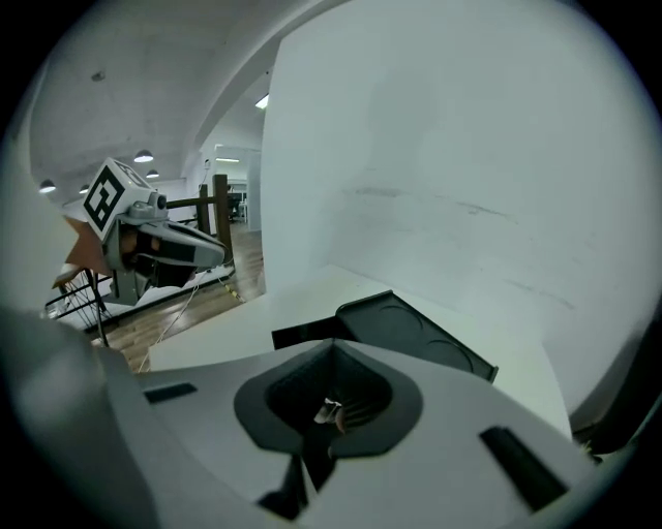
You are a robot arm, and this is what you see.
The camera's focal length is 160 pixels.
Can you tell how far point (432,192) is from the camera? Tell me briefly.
The distance between the lens and point (432,192) is 358 mm.

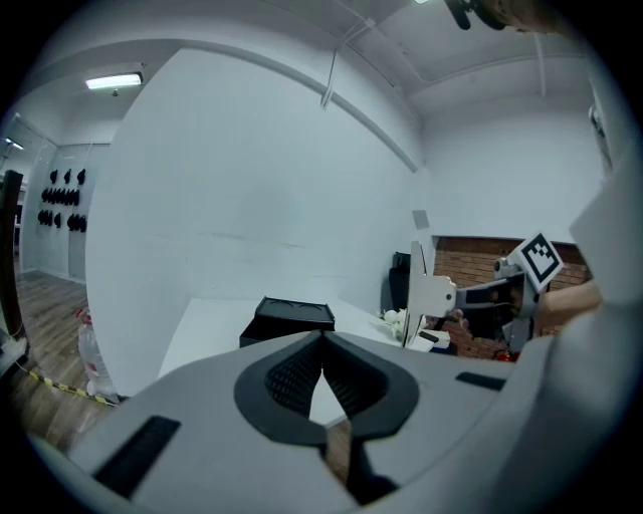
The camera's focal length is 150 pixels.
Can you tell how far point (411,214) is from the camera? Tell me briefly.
The distance between the lens and point (411,214) is 1451 mm.

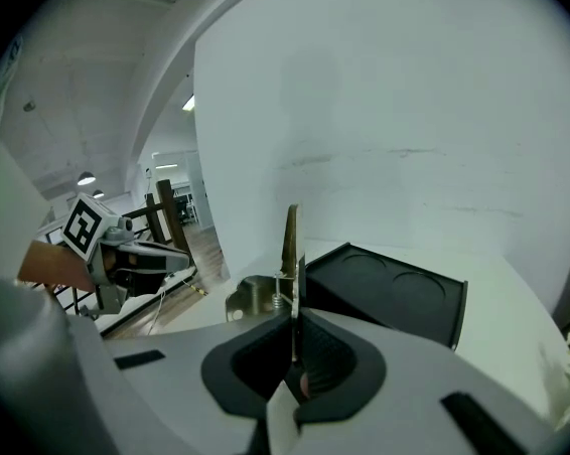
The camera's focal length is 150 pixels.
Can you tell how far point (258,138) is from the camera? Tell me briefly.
The distance between the lens and point (258,138) is 576 mm.

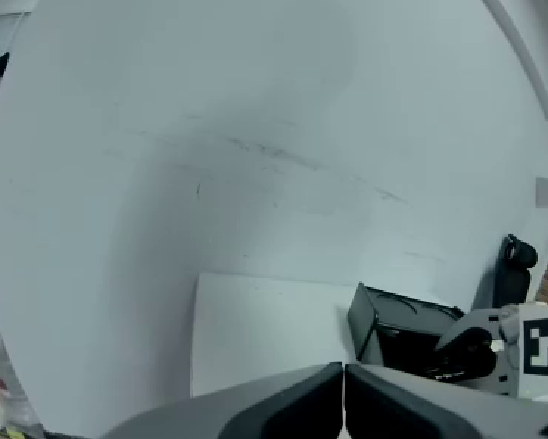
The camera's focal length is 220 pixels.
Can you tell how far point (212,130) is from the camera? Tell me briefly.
The distance between the lens and point (212,130) is 459 mm.

